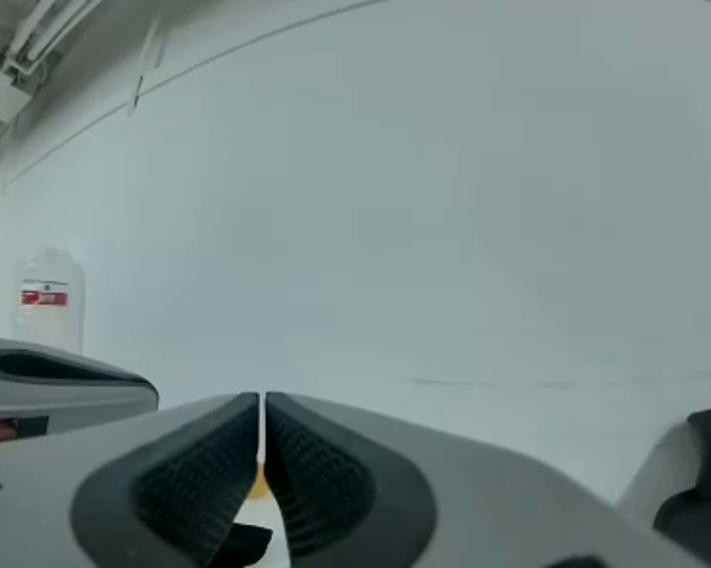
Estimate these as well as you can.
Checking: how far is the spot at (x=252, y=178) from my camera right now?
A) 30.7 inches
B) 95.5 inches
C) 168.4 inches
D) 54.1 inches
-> A
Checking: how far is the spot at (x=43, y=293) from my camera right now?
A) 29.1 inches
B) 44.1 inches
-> A
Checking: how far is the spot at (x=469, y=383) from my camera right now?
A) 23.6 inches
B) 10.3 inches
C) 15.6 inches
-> A
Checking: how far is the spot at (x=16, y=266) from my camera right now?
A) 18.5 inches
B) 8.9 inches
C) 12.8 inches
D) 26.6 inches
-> D
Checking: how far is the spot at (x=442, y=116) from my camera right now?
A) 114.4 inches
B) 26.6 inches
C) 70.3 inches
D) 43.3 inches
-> B
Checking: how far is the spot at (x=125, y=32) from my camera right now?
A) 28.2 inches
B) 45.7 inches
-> B
